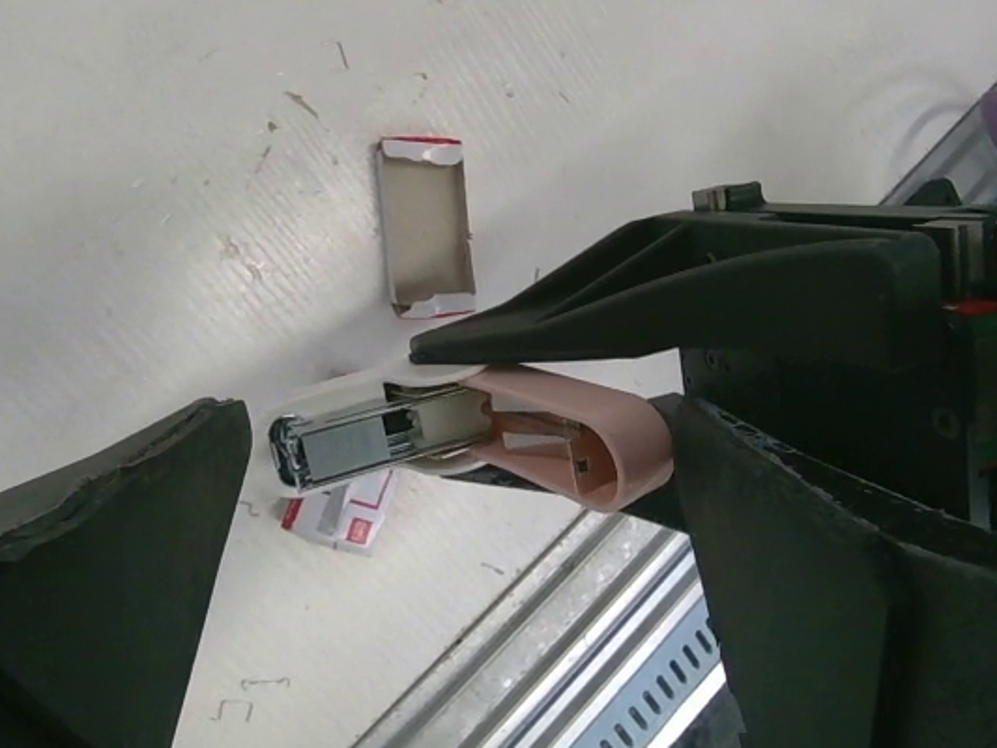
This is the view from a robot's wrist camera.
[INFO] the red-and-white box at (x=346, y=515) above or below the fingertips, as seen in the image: below
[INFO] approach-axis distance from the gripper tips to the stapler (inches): 0.2
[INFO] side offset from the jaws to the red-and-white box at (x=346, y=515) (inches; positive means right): -1.8
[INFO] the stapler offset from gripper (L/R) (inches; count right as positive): 1.1
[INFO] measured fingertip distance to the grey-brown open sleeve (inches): 7.4
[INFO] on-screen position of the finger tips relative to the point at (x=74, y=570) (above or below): above
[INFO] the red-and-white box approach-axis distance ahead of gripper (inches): 1.9
